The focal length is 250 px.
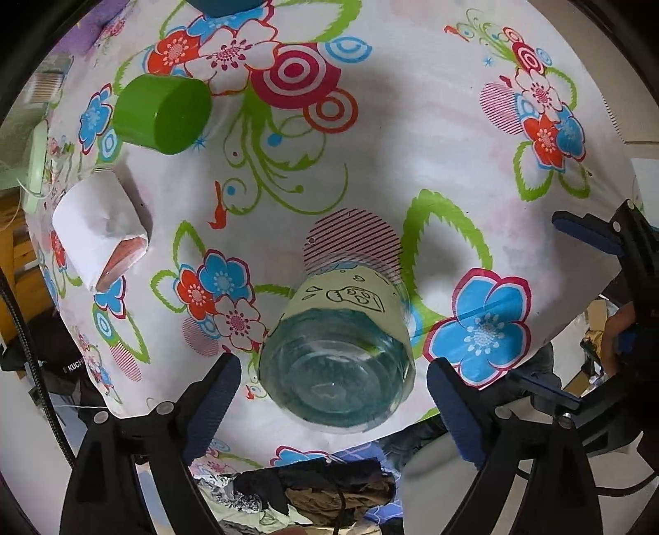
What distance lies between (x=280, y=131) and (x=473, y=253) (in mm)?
133

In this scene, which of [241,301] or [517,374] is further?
[241,301]

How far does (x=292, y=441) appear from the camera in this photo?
210 millimetres

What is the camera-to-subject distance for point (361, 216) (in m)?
0.136

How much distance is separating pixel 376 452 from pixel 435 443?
46.8 cm

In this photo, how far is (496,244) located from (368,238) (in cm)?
8.0

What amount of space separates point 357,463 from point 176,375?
0.756 meters

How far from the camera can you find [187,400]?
0.074 m

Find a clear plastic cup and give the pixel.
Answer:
(338,354)

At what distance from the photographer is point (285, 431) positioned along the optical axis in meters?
0.205

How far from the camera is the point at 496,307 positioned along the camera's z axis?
0.141m

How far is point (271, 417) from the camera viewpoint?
201 millimetres

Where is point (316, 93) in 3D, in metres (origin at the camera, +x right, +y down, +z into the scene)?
(-0.009, -0.111, 0.113)

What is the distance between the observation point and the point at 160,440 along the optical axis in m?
0.052

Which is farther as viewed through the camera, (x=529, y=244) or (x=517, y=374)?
(x=529, y=244)

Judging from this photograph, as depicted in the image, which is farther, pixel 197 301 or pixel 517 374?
pixel 197 301

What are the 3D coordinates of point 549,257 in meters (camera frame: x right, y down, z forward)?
(0.147, -0.021, 0.124)

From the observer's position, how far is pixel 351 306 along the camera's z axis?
3.50 inches
